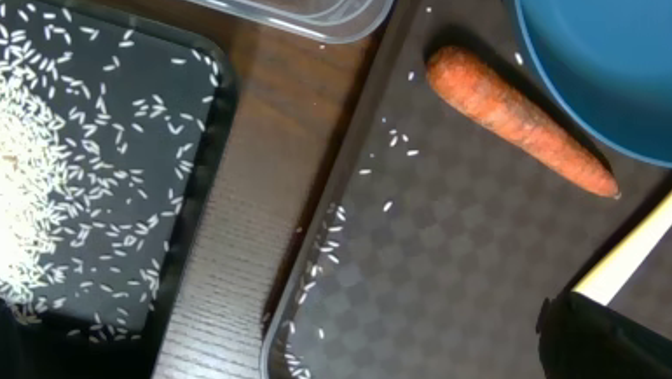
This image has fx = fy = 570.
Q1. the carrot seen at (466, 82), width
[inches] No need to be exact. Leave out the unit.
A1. 1

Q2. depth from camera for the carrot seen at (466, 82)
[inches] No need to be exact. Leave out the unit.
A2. 11

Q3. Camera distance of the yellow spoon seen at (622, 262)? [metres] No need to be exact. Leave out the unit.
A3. 0.31

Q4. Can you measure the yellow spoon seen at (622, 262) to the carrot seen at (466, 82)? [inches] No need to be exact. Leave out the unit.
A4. 6

